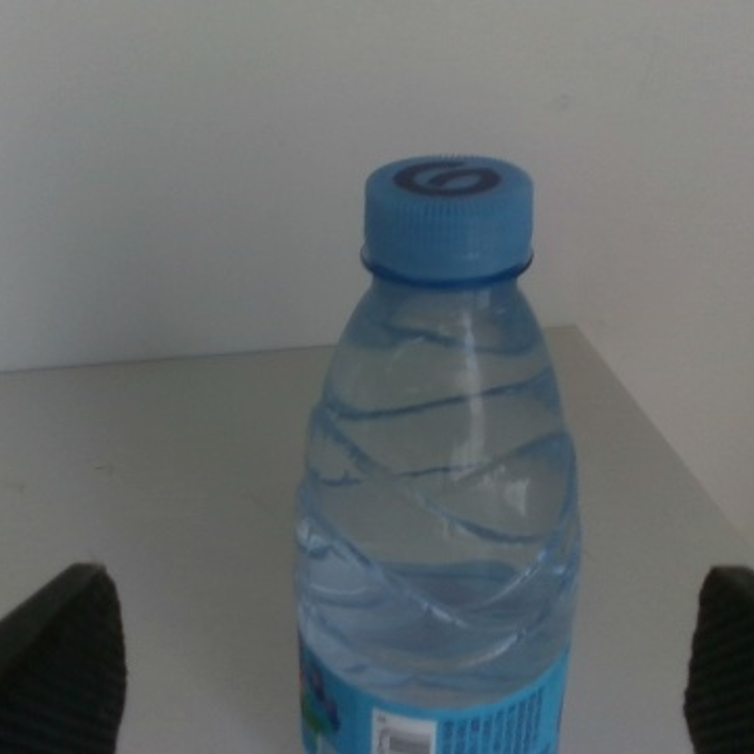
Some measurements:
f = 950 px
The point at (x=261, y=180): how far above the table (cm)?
Its height is 8.8 centimetres.
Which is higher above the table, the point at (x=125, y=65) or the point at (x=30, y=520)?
It's the point at (x=125, y=65).
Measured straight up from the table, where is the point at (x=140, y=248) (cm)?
Its height is 5.8 centimetres.
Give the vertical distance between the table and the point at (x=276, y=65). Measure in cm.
It's 13.8 centimetres up.
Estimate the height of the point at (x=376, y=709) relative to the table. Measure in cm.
It's 5.8 centimetres up.
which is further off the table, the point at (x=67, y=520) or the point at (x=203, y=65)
The point at (x=203, y=65) is higher.
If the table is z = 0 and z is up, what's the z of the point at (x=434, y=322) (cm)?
Its height is 14.7 centimetres.
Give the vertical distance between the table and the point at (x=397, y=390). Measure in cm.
It's 13.2 centimetres up.
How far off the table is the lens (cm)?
The camera is at 23.0 centimetres.
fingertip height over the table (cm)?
The drop is 14.2 centimetres.
